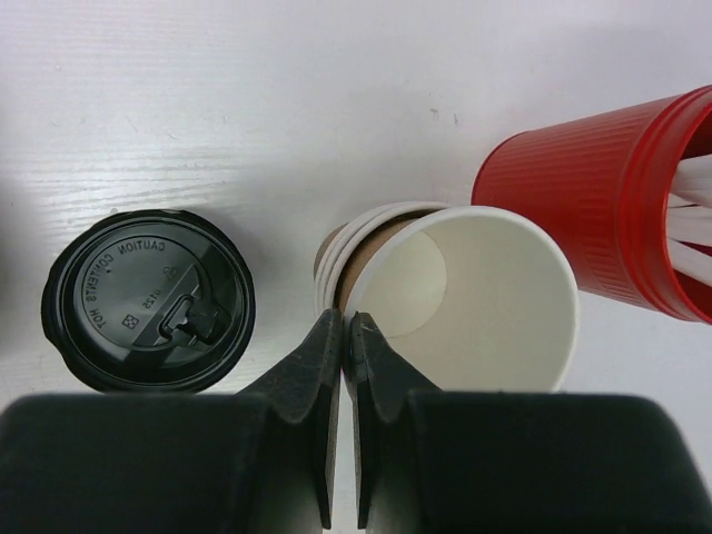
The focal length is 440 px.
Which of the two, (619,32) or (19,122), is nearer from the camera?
(19,122)

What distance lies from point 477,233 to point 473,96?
0.165m

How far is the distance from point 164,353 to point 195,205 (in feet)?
0.309

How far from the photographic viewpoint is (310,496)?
0.215 feet

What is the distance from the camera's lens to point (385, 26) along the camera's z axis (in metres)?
0.281

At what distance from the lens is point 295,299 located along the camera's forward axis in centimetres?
29.1

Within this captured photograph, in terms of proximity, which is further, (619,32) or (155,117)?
(619,32)

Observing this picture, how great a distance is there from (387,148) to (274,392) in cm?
23.9

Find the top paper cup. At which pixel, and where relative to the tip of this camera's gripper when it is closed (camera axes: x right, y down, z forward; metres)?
(478, 302), offset (0.062, -0.001, 0.057)

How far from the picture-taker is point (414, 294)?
0.236m

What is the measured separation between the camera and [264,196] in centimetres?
27.8

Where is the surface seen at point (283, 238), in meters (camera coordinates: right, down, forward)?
(-0.046, -0.017, 0.284)

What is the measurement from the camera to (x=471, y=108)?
11.87 inches

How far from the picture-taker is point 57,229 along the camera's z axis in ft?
0.832

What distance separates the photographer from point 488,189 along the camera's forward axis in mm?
290

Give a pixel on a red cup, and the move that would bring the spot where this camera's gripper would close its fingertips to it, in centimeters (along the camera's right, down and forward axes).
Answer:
(601, 213), offset (11.4, -4.2, 4.5)

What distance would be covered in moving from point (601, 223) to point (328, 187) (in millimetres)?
160

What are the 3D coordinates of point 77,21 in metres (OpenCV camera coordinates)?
(-0.154, -0.136, 0.242)

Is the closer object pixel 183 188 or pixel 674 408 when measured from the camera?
pixel 183 188
